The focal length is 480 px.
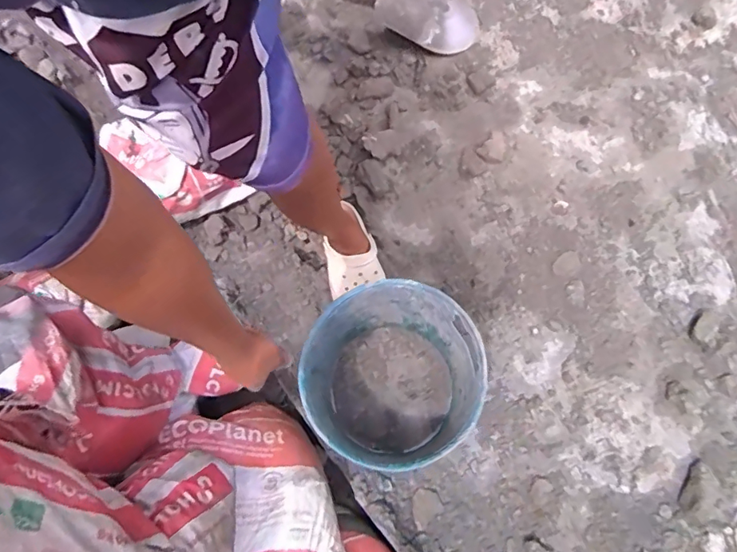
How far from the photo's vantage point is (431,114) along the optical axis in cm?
124.1

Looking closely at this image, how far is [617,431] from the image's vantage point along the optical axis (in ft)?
3.345

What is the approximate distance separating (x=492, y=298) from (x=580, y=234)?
0.870 ft

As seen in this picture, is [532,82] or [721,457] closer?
[721,457]

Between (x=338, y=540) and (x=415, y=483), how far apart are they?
0.220 meters

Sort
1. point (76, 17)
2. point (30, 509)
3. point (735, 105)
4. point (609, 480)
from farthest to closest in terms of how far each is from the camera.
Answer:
point (735, 105), point (609, 480), point (30, 509), point (76, 17)

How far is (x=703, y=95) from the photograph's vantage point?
4.046 feet

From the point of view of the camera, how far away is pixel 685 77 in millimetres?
1251

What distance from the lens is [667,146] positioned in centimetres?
119.5

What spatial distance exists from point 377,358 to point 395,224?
324 mm

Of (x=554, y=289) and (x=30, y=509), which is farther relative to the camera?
(x=554, y=289)

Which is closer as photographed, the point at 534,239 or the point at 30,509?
the point at 30,509

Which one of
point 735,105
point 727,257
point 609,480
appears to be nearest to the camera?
point 609,480

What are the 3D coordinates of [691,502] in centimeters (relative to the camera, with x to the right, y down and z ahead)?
(64.6, 45.4, 95.4)

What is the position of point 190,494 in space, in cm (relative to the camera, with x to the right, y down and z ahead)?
(-25.9, 31.8, 69.4)

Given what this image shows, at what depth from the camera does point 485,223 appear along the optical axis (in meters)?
1.154

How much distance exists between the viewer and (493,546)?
992 millimetres

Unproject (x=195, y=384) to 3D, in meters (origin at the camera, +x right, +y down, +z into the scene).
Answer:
(-0.343, 0.216, 0.946)

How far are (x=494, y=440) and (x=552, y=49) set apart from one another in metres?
1.029

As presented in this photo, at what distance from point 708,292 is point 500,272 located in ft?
1.547

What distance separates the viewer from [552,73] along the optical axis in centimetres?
127.0

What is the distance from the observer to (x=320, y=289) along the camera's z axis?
1.145 meters

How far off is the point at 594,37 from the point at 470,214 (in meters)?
0.627
